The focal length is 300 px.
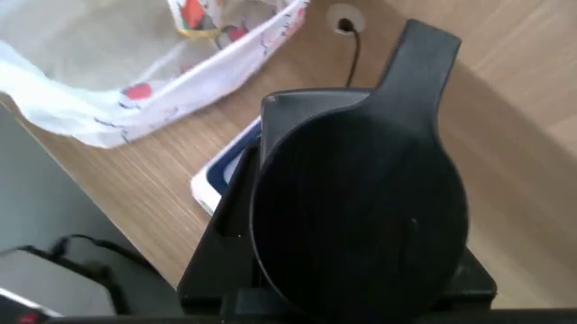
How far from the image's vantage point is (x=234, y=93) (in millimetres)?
365

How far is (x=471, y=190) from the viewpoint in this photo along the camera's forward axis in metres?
0.342

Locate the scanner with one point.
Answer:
(225, 175)

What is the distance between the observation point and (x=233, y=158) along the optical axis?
0.990ft

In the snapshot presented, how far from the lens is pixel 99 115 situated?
263mm

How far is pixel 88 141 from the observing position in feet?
1.027

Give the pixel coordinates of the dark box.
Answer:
[361,207]

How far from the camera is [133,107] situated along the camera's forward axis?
0.261 metres

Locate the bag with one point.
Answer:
[135,81]

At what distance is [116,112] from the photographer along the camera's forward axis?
0.860 feet

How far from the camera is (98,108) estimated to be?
25.8 centimetres
